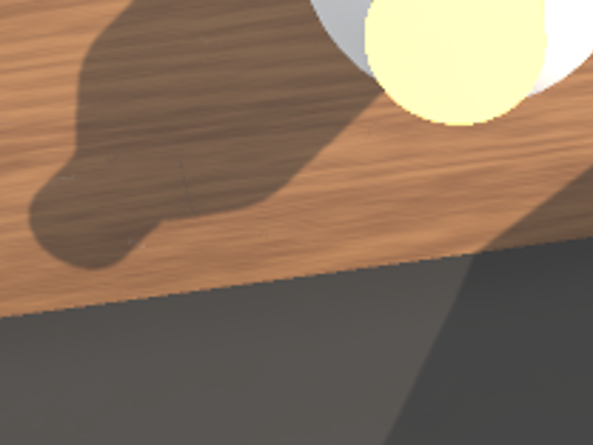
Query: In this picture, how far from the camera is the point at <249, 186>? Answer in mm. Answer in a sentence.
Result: Looking through the camera, the point at <249, 186> is about 389 mm away.
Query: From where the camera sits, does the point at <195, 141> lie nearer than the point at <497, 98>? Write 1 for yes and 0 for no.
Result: 0
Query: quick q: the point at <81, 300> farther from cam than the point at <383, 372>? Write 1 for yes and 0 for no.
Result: 1
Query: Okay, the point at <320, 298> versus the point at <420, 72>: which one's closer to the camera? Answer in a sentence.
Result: Between the point at <320, 298> and the point at <420, 72>, the one that comes first in depth is the point at <420, 72>.
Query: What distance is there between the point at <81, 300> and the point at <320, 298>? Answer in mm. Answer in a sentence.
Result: The estimated distance from the point at <320, 298> to the point at <81, 300> is 82 mm.
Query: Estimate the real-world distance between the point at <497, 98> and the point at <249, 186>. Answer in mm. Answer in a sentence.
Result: The Euclidean distance from the point at <497, 98> to the point at <249, 186> measures 186 mm.
